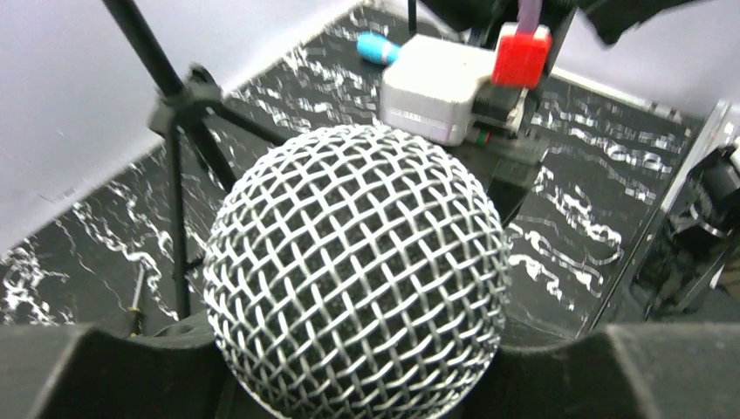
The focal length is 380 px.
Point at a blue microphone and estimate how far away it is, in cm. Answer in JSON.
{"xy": [379, 50], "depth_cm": 72.3}
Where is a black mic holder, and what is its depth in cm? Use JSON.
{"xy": [191, 100], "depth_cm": 32.1}
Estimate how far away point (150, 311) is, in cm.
50.1
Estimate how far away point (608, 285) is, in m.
0.469
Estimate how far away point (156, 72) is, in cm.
29.8
